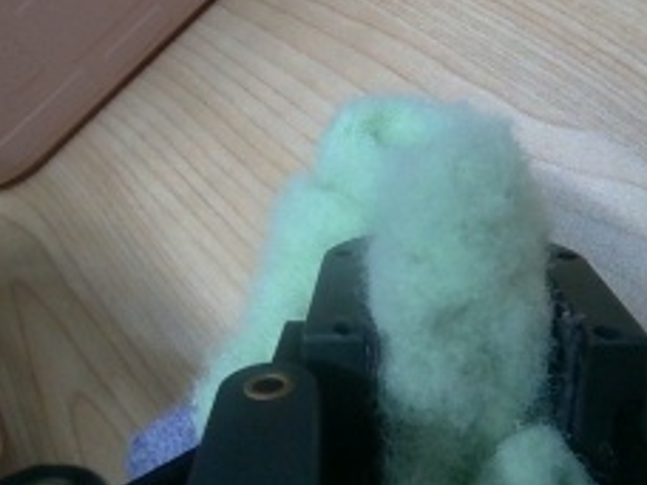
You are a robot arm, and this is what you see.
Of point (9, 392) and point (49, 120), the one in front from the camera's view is point (9, 392).
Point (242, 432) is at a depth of 2.5 inches.
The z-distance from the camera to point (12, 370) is 7.0 inches.
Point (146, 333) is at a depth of 6.4 inches.
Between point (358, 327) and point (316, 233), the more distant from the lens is point (316, 233).
